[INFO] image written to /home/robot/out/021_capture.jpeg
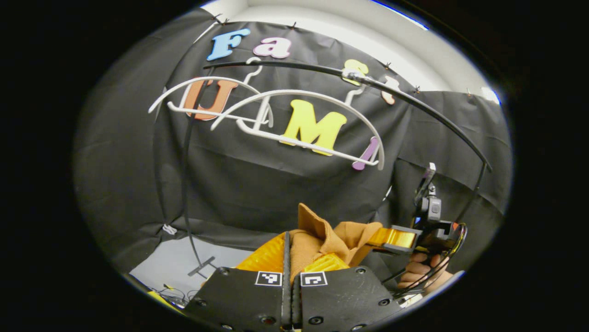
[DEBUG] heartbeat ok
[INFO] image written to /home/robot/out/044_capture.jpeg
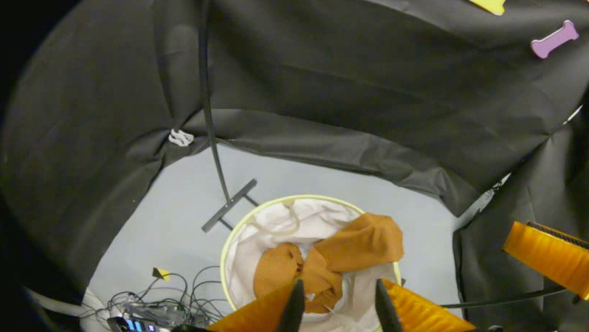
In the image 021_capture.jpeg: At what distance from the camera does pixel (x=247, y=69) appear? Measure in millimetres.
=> The depth is 587 millimeters.
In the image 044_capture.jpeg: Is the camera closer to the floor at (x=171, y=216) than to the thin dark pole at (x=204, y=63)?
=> no
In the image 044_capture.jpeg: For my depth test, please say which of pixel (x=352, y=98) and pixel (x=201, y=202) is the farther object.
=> Pixel (x=201, y=202).
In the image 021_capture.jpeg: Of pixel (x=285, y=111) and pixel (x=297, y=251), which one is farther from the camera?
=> Probably pixel (x=285, y=111).
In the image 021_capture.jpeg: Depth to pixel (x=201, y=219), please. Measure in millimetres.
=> It's 839 millimeters away.
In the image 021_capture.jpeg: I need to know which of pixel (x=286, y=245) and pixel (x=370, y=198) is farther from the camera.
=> Pixel (x=370, y=198) is more distant.
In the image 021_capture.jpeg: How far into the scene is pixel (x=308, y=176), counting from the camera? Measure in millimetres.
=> Somewhere near 815 millimeters.
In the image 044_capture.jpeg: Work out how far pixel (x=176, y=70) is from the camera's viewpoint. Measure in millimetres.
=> Maybe 738 millimeters.
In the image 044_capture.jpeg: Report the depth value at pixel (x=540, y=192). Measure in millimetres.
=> About 463 millimeters.
